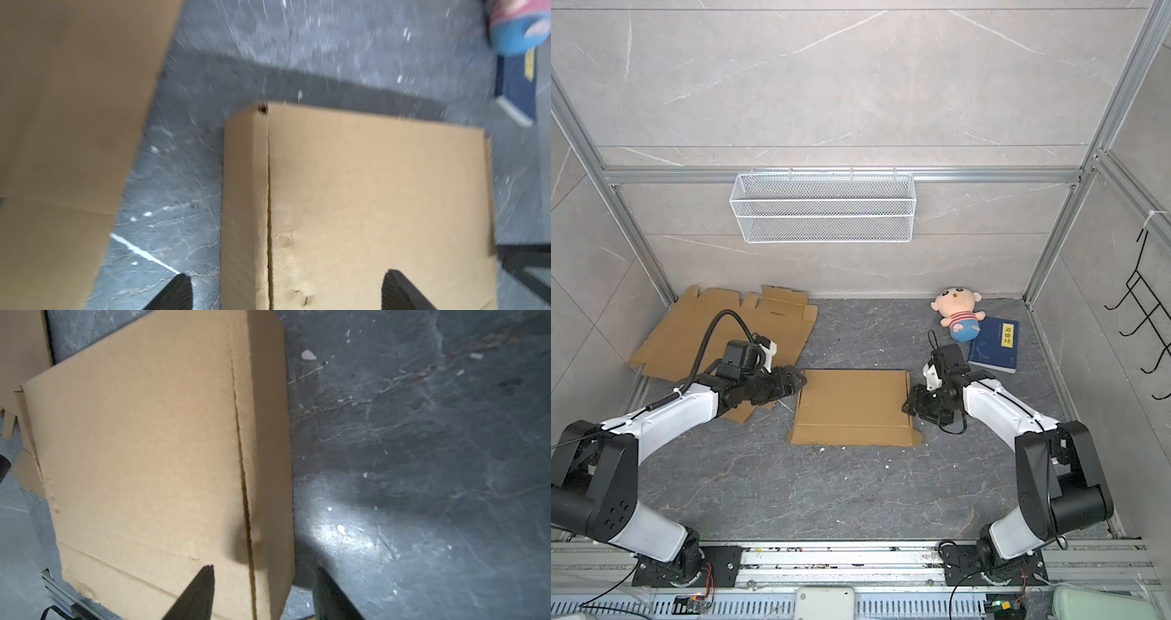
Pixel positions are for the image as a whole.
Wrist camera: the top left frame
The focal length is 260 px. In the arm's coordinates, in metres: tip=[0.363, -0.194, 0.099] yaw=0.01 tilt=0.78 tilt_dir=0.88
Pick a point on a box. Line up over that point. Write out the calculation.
Box: at (359, 222)
Where the gripper would land: (211, 239)
Gap right in the picture ≈ 0.080 m
Gap up in the picture ≈ 0.009 m
Picture right, in the arm's axes = (cos(yaw), sin(yaw)) = (cos(0.01), sin(0.01)) = (1.000, 0.010)
Picture up, in the arm's axes = (-sin(yaw), cos(yaw)) = (-0.010, 1.000)
Move = gap right × picture right + gap up × picture up = 0.080 × (1.000, 0.010) + 0.009 × (-0.010, 1.000) = (0.080, 0.010) m
Target = tip + move = (0.363, -0.194) + (0.080, 0.010) = (0.443, -0.184) m
Distance to move = √(0.080² + 0.010²) = 0.081 m
Lined up before moving (within 0.02 m)? 0.081 ≥ 0.02, so no
